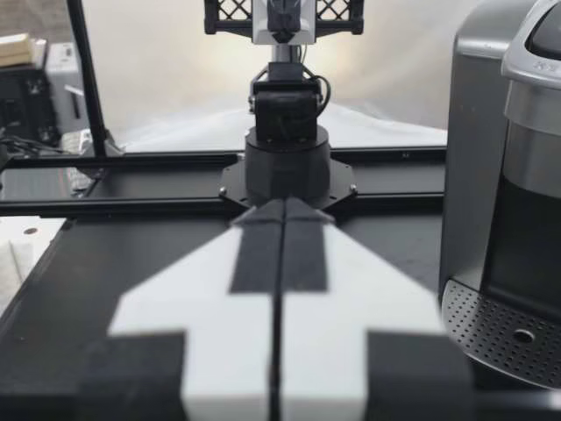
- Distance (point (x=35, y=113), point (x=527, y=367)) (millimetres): 1959
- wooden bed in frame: nope
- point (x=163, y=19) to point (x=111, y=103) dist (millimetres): 173
